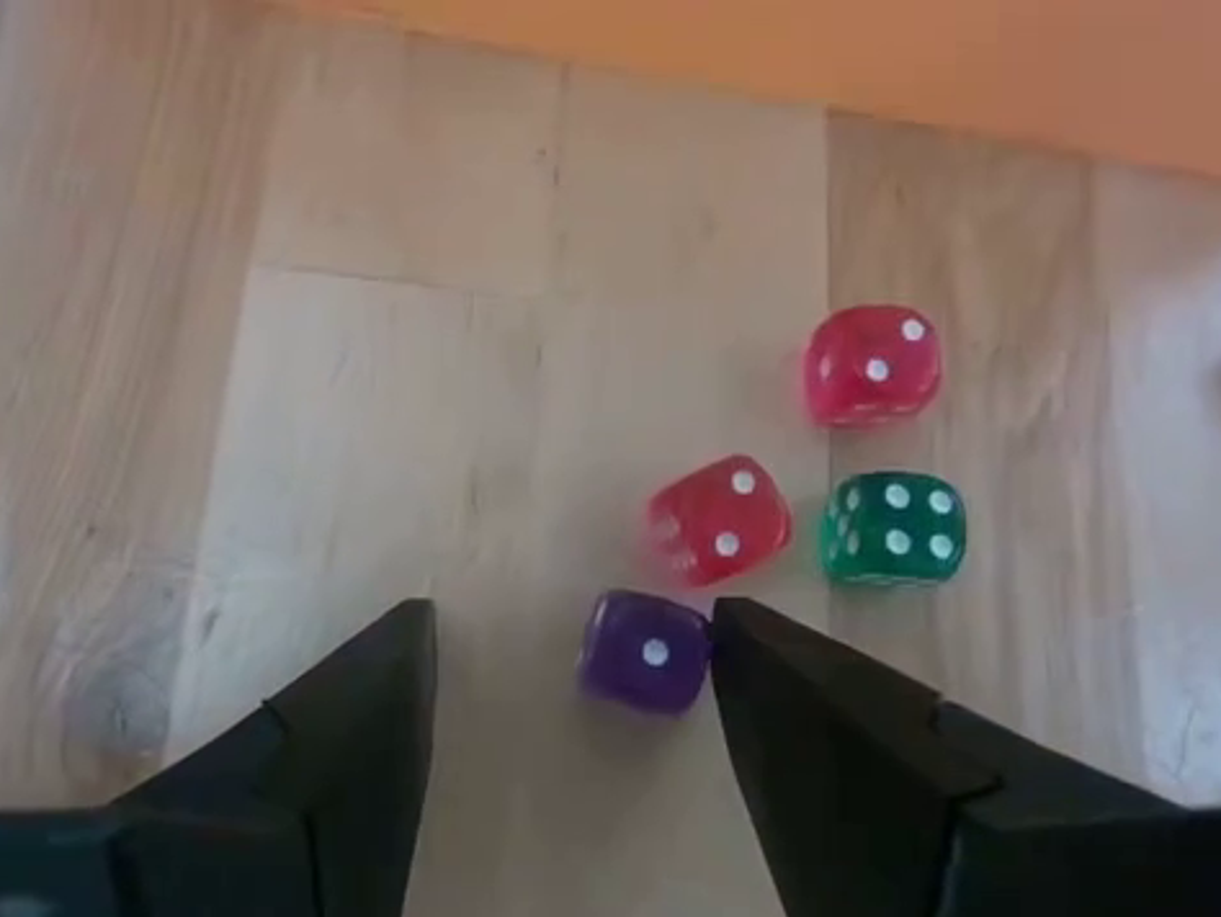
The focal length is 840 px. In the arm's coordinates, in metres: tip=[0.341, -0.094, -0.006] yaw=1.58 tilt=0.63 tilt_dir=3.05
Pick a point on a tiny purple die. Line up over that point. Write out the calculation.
Tiny purple die: pixel (645, 652)
Where the gripper would land: (584, 618)
Error right in the image ≈ 0.007 m
Error up in the image ≈ -0.005 m
Image right, in the arm's axes = (cos(yaw), sin(yaw)) = (cos(1.58), sin(1.58)) = (-0.009, 1.000)
Image up, in the arm's axes = (-sin(yaw), cos(yaw)) = (-1.000, -0.009)
Move = error right × image right + error up × image up = 0.007 × (-0.009, 1.000) + (-0.005) × (-1.000, -0.009) = (0.005, 0.007) m
Goal = tip + move = (0.341, -0.094) + (0.005, 0.007) = (0.346, -0.087) m
Length of the move = √(0.005² + 0.007²) = 0.009 m
Already lined up (within 0.02 m)? 0.009 < 0.02, so yes
